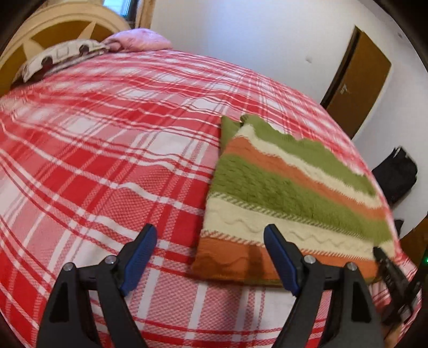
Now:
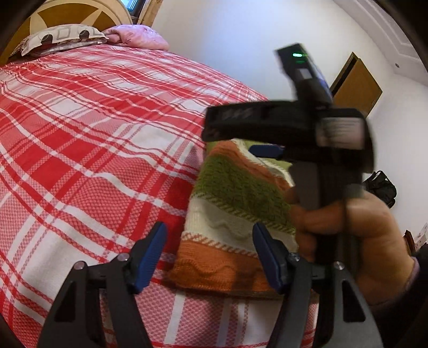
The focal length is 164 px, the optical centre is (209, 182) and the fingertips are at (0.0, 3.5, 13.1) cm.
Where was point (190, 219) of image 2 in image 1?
[207, 218]
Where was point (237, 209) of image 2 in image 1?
[252, 204]
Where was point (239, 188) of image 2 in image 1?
[253, 184]
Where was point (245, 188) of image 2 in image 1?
[259, 183]
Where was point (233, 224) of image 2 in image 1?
[248, 219]
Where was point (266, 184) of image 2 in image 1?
[280, 177]
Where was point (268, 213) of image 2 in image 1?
[283, 205]
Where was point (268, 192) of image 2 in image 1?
[282, 184]
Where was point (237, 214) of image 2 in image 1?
[251, 209]
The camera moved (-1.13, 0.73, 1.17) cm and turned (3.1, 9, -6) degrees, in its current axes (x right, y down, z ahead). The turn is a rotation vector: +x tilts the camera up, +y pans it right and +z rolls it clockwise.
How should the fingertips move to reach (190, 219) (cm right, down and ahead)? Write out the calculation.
Same point in image 1: (207, 218)
Lens distortion: small
With the camera's turn undone = (207, 218) rotated by (-3.1, -9, 6) degrees = (176, 226)
Parallax in x = 176 - 190 = -14 px
Pixels from centre = 176 - 209 = -33 px
Depth = (focal length * move right - pixels from centre * move ahead) / parallax = (164 * (-1.13) - (-33) * 1.17) / (-14) = (-185.32 - (-38.61)) / (-14) = -146.71 / (-14) = 10.5 cm
Right of the camera = (x - centre x) * depth / focal length = (190 - 209) * 10.5 / 164 = -1.2 cm
Down from the camera = (y - centre y) * depth / focal length = (219 - 182) * 10.5 / 164 = 2.4 cm
From the fingertips = (right, down, depth) - fingertips = (-1.2, 2.4, 10.5) - (0.0, 3.5, 13.1) = (-1.2, -1.1, -2.6) cm
If I closed now, would that point be between the fingertips? maybe
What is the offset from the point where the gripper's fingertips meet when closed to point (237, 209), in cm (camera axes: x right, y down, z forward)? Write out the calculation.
Same point in image 1: (252, 204)
Lens distortion: small
With the camera's turn undone = (252, 204) rotated by (-3.1, -9, 6) degrees = (223, 215)
Parallax in x = 223 - 237 = -14 px
Pixels from centre = 223 - 209 = 14 px
Depth = (focal length * move right - pixels from centre * move ahead) / parallax = (164 * (-1.13) - 14 * 1.17) / (-14) = (-185.32 - 16.38) / (-14) = -201.7 / (-14) = 14.4 cm
Right of the camera = (x - centre x) * depth / focal length = (237 - 209) * 14.4 / 164 = 2.5 cm
Down from the camera = (y - centre y) * depth / focal length = (209 - 182) * 14.4 / 164 = 2.4 cm
From the fingertips = (right, down, depth) - fingertips = (2.5, 2.4, 14.4) - (0.0, 3.5, 13.1) = (2.5, -1.1, 1.3) cm
If I closed now, would that point be between the fingertips? no
